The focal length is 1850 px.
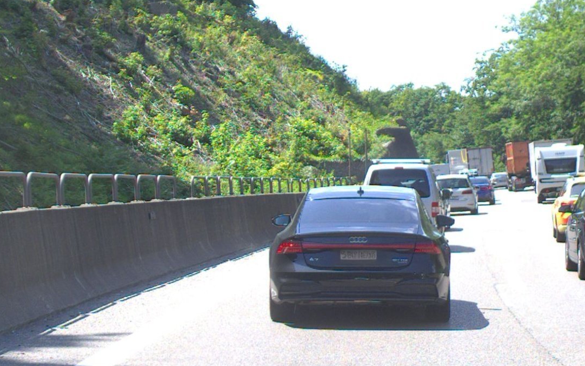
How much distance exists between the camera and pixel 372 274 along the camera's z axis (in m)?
18.1

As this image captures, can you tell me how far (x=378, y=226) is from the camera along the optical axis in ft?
59.8

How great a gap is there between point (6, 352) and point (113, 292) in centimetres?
693

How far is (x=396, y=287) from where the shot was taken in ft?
59.1

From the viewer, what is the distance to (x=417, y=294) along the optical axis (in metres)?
17.9

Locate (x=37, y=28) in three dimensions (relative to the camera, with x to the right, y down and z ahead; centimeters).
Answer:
(-1084, -652, 7869)

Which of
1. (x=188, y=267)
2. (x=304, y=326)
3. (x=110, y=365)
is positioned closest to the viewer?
(x=110, y=365)

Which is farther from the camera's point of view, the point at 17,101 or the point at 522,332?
the point at 17,101

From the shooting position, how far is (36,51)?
76457mm

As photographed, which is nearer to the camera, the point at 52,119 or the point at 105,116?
the point at 52,119

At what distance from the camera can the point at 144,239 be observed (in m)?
26.2

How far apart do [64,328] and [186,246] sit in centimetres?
1151

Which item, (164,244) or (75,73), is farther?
(75,73)

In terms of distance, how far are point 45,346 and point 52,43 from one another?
54.4 meters

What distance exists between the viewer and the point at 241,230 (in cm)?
3682

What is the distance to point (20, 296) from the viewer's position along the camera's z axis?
18207 mm

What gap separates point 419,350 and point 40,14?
6406 cm

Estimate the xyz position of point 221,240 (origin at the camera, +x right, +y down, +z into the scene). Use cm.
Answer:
(-129, 103, 3387)

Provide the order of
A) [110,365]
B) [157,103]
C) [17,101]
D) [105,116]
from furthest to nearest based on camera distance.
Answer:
[157,103] > [105,116] > [17,101] > [110,365]

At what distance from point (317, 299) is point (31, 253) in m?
3.10

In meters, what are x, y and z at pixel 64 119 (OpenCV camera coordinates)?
(-8.37, -2.30, 67.82)

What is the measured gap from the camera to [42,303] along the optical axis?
742 inches

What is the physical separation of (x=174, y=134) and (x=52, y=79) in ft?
18.7
